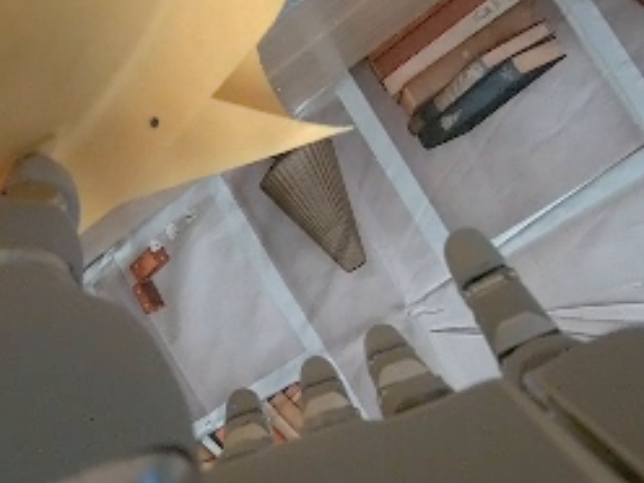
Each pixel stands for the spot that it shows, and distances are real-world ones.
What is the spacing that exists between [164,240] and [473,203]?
0.290 metres

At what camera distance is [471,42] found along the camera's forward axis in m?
0.511

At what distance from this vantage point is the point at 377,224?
0.526 m

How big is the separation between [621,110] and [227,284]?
357 mm

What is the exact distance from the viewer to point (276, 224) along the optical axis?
54.4 centimetres

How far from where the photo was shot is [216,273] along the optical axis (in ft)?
1.850

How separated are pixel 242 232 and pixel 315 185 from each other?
8.2 cm

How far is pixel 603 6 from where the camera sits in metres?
0.527

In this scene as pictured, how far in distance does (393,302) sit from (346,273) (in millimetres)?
47

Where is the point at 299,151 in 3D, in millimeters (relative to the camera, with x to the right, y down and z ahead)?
(-24, -73, 533)

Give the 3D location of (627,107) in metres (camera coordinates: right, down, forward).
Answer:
(0.236, -0.095, 0.519)

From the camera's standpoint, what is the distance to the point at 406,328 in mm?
533

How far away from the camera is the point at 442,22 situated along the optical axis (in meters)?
0.515

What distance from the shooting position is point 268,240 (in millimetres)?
548

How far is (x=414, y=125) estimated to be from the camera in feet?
1.673

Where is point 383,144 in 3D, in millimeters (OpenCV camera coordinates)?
(48, -75, 517)
